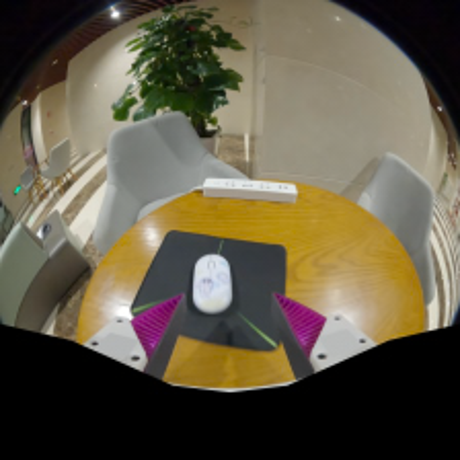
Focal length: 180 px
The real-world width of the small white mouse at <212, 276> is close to 5.6 cm.
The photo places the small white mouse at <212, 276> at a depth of 27.1 cm.
